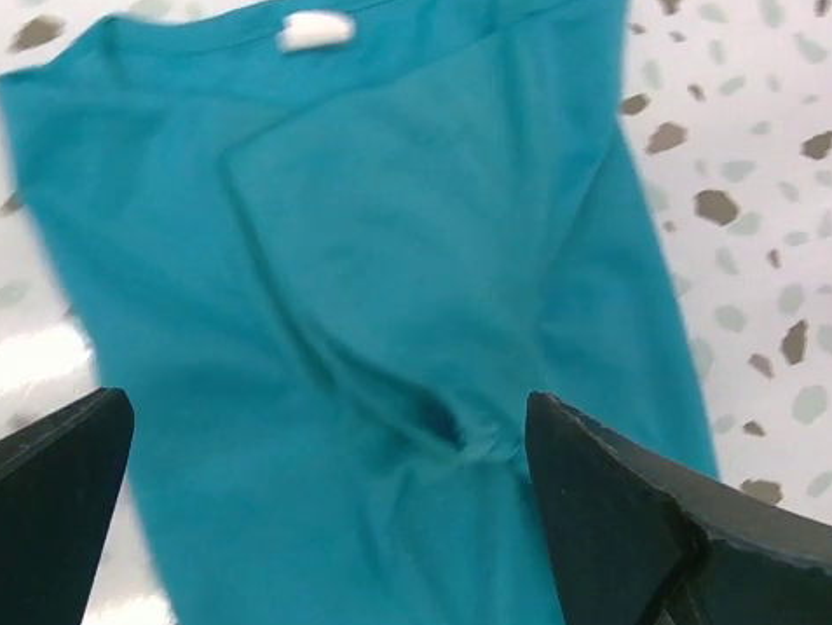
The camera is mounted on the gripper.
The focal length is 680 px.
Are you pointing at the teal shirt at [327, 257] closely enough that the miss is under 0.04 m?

No.

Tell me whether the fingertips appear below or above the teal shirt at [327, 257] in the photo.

Below.

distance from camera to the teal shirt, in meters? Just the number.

0.258

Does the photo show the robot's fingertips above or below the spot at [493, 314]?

Below.

